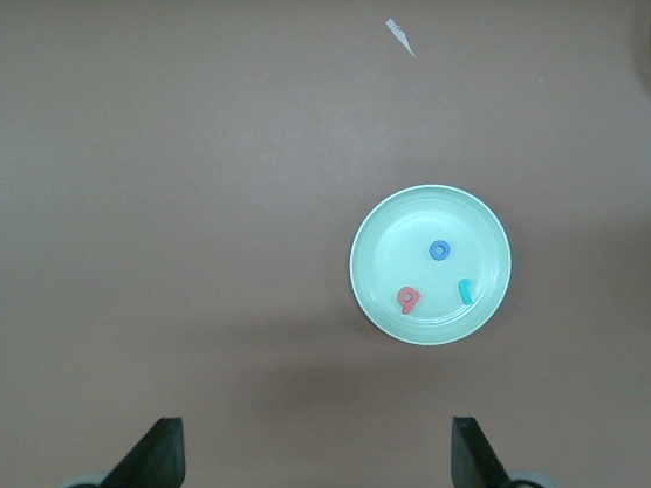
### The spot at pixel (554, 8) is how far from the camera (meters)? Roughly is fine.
0.54

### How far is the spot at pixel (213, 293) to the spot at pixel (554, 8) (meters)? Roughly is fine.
0.55

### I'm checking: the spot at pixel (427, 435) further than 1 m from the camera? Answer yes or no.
No.

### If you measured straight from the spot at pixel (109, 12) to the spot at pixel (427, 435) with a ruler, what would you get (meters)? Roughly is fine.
0.67

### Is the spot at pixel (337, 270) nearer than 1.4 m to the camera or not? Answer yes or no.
Yes.

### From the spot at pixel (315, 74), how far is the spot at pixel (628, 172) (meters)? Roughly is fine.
0.41

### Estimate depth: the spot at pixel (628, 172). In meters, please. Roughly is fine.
0.55

